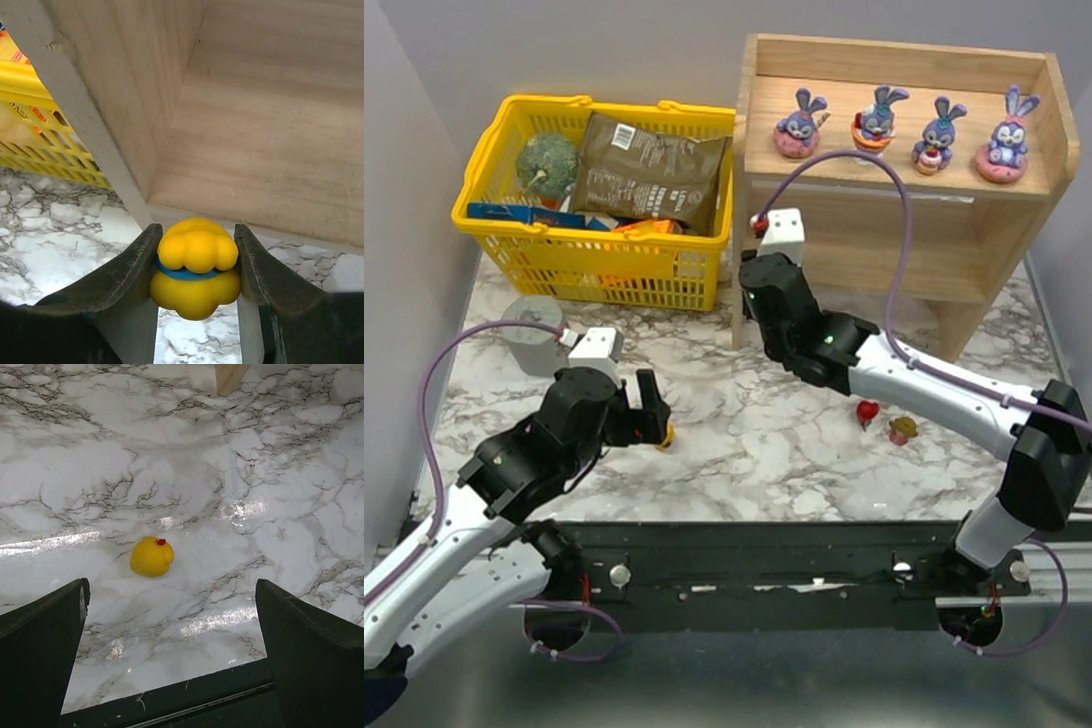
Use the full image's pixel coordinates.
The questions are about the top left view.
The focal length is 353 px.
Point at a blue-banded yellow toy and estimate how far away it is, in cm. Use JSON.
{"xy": [193, 285], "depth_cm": 10.7}
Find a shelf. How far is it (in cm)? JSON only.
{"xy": [327, 131], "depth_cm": 19.6}
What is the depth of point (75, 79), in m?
0.093
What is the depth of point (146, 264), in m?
0.108
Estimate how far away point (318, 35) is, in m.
0.224
